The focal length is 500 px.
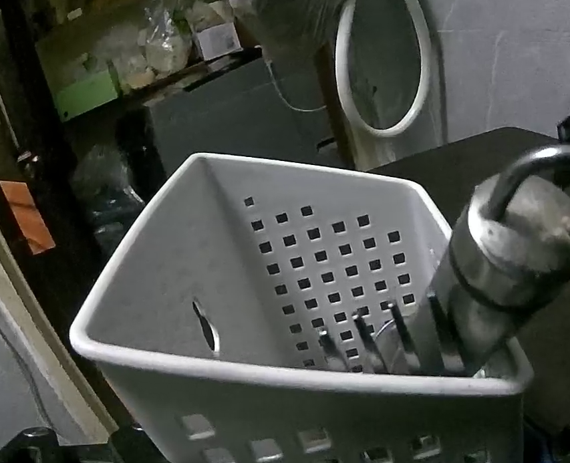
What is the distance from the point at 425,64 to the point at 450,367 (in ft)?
2.563

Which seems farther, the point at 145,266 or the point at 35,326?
the point at 35,326

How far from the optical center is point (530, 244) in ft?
0.252

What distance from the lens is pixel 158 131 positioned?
1.198 meters

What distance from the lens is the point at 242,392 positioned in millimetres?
91

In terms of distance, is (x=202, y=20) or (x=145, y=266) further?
(x=202, y=20)

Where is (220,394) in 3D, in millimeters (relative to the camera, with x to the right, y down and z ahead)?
(-13, 30, 91)

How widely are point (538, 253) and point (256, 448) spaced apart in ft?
0.228

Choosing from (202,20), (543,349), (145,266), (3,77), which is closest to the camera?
(145,266)

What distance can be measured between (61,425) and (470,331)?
107.6cm

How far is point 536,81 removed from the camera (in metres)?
0.584

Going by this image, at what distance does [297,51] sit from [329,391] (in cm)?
74.5

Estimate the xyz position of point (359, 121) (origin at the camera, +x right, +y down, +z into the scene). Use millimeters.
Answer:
(114, -174, 772)

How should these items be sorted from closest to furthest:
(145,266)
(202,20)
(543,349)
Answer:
1. (145,266)
2. (543,349)
3. (202,20)

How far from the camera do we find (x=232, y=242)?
0.200 meters

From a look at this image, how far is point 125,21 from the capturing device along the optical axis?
1.887 m

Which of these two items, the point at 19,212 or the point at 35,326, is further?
the point at 19,212

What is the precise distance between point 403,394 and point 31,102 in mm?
1714

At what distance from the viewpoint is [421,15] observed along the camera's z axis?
73.0 centimetres

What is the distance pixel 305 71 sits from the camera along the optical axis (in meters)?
1.214

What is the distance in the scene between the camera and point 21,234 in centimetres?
95.0

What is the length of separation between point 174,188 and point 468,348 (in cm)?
10.8

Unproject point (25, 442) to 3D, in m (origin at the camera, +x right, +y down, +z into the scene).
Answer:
(-0.061, 0.045, 0.096)
